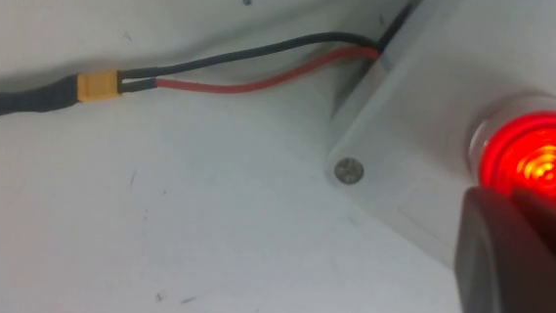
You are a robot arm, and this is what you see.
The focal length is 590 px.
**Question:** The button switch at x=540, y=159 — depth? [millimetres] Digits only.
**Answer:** 129

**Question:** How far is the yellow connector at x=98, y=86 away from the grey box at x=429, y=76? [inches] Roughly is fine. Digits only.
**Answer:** 5

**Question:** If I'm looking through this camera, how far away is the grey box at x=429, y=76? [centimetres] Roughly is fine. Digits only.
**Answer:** 14

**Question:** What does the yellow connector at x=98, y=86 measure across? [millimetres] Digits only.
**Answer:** 10

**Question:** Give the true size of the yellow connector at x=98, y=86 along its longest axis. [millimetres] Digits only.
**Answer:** 16

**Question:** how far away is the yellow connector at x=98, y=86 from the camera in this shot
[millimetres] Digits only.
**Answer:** 223

